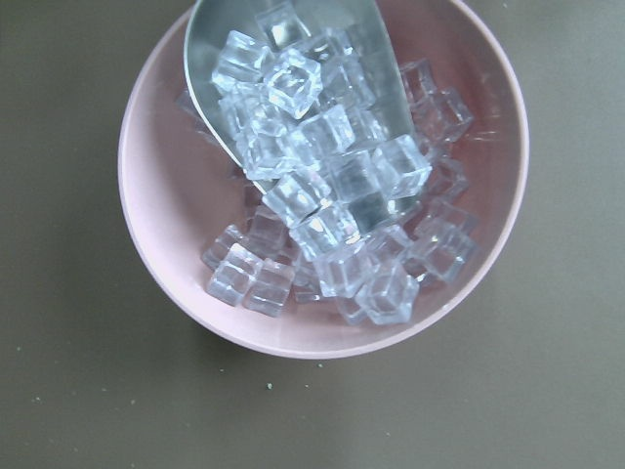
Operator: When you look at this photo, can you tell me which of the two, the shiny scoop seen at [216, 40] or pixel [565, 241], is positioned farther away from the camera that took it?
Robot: pixel [565, 241]
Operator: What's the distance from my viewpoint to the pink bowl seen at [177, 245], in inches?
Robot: about 9.9 in
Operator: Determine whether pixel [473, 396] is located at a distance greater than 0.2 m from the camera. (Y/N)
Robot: Y
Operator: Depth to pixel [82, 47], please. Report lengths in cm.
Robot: about 34.9 cm
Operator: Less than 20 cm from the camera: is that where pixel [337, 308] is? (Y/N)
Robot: N
